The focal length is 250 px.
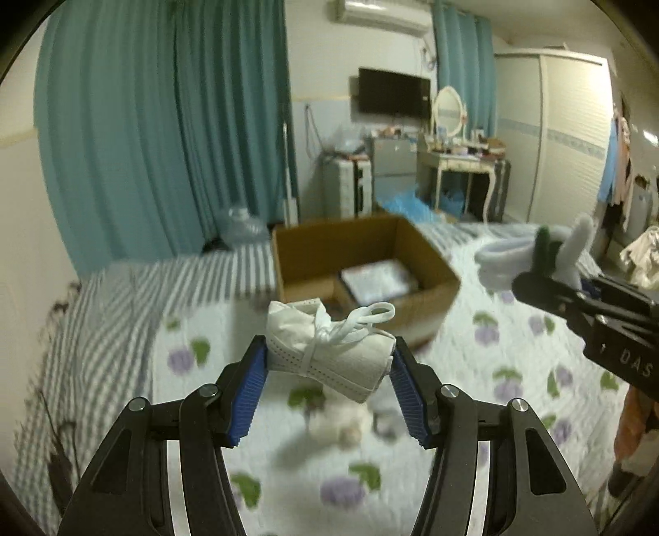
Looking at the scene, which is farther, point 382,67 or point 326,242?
point 382,67

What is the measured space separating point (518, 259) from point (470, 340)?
25.1 cm

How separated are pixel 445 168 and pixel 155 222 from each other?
2.136 metres

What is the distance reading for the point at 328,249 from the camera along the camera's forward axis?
1.340 feet

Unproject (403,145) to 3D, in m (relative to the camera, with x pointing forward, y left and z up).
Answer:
(1.704, -0.591, 1.010)

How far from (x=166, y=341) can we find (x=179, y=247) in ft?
4.477

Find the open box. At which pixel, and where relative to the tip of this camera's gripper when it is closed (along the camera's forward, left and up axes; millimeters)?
(432, 264), offset (203, -148, 53)

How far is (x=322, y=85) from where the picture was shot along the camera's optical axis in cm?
163.5

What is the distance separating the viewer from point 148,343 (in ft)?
0.995

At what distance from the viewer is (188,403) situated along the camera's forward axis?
0.066m

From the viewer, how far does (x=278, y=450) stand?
0.737 feet

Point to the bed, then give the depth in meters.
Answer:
[515,371], 0.267 meters

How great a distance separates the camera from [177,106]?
53.78 inches

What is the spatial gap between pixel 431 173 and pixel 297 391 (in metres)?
2.250

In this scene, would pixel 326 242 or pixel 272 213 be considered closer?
pixel 326 242

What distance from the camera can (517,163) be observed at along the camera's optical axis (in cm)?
191.7

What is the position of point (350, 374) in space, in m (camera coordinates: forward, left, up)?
(0.092, -0.009, -0.037)

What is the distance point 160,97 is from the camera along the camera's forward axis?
3.468ft

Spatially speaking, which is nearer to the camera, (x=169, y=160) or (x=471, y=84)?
(x=169, y=160)
